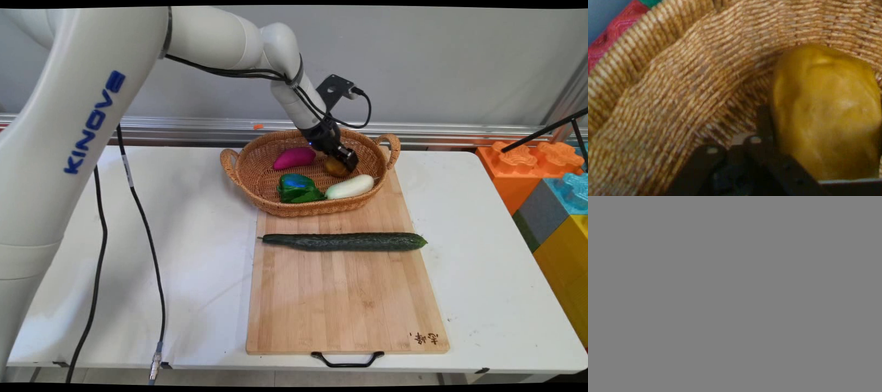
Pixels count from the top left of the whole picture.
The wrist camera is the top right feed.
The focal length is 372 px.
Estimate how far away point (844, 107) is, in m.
0.155
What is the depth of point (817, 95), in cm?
15.7
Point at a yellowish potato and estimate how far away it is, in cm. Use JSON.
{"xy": [826, 108], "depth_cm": 15.5}
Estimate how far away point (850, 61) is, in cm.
17.3
